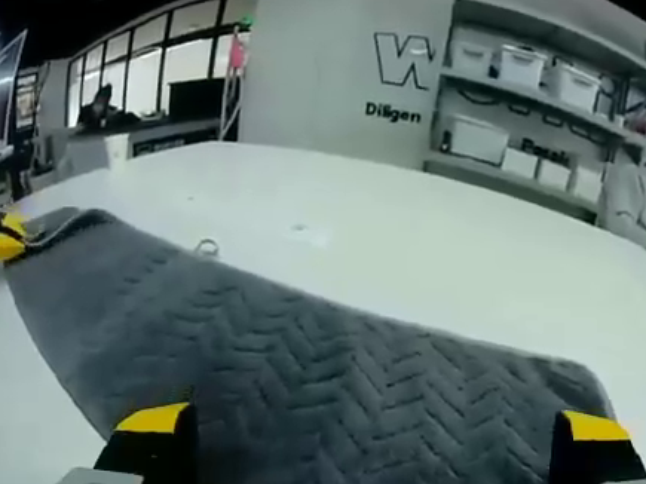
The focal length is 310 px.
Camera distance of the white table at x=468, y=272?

about 329 mm

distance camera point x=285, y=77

about 2511 mm

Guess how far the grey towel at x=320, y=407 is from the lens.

about 150 mm

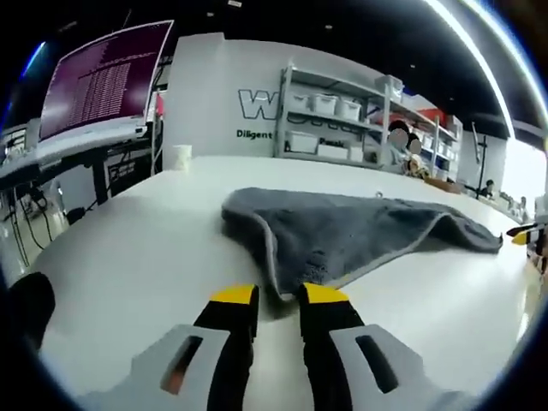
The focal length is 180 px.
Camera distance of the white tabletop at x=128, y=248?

about 150 mm

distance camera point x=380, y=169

about 1521 mm

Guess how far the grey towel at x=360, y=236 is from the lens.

about 214 mm

